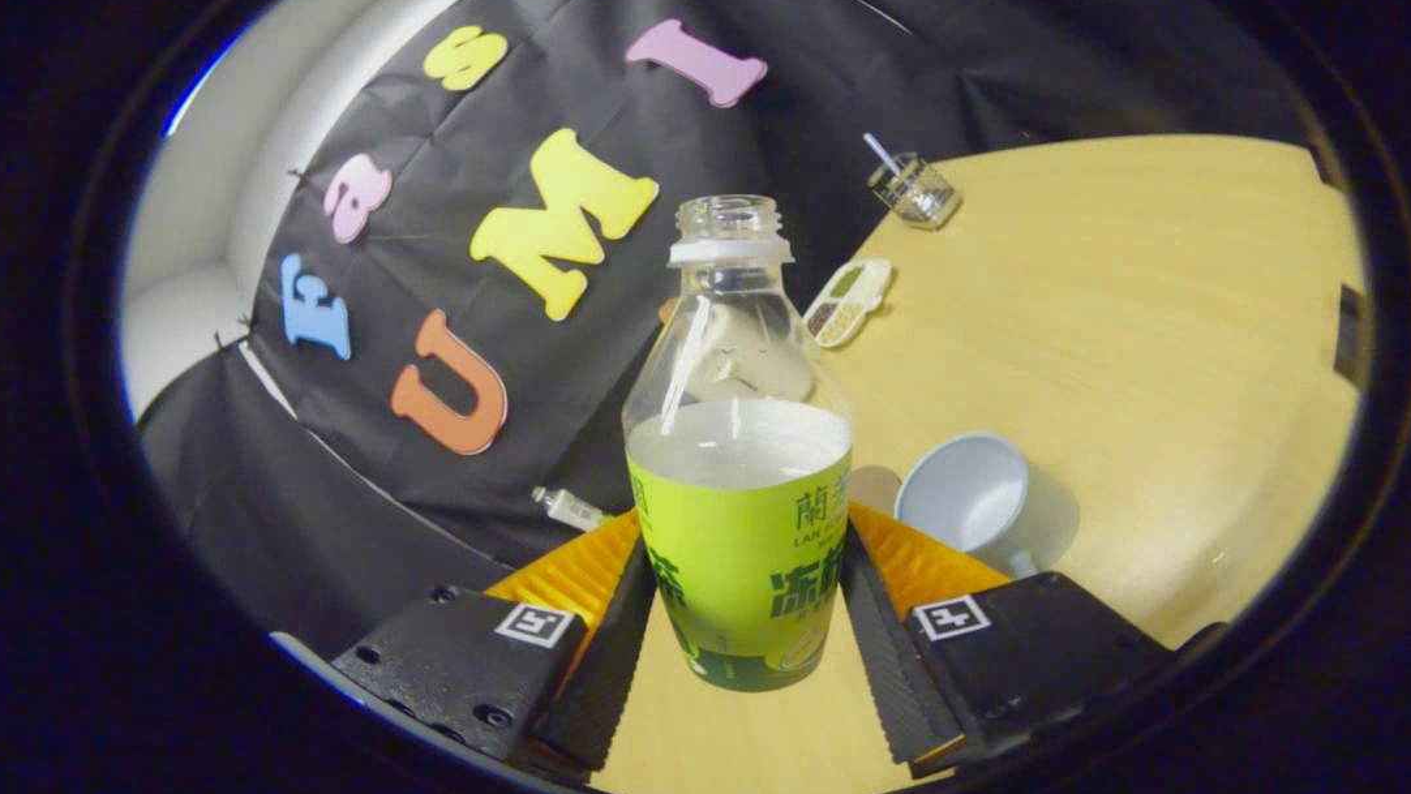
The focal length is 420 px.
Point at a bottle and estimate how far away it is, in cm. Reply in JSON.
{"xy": [740, 411], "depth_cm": 9.7}
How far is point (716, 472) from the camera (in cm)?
9.1
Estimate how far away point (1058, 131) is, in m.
0.65
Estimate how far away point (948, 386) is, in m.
0.36
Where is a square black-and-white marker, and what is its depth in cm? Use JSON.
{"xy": [953, 617], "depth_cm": 5.9}
